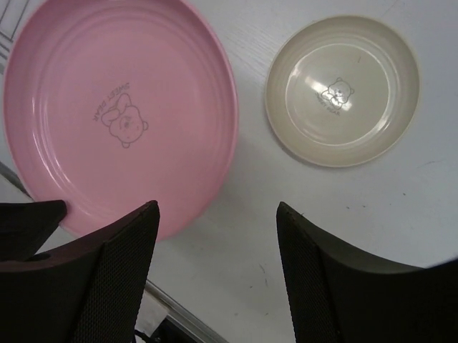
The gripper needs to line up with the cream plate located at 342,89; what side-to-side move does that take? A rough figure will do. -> 6 inches right
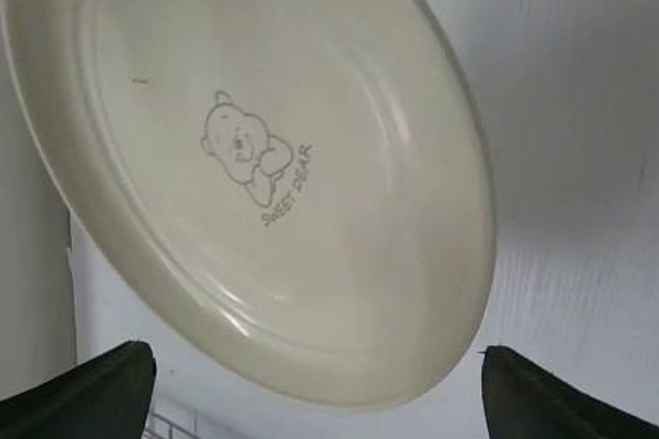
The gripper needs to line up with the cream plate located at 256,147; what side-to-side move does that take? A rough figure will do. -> 1 inch left
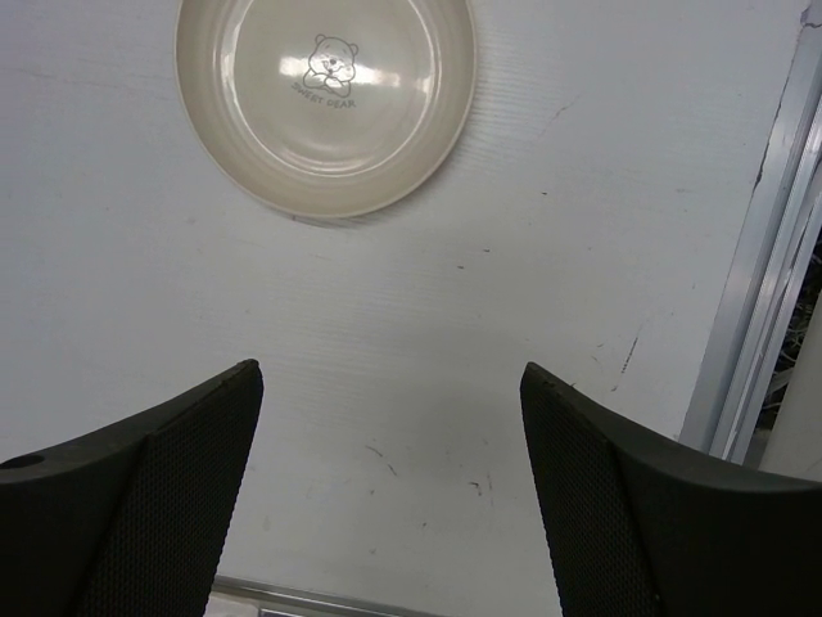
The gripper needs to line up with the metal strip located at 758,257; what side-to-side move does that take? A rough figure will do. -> 10 inches right
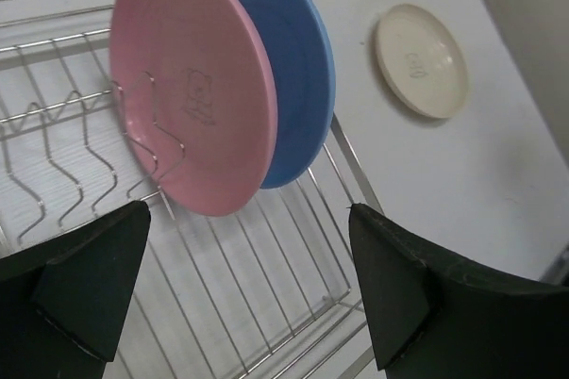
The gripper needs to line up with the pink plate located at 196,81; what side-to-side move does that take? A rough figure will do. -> 2 inches left
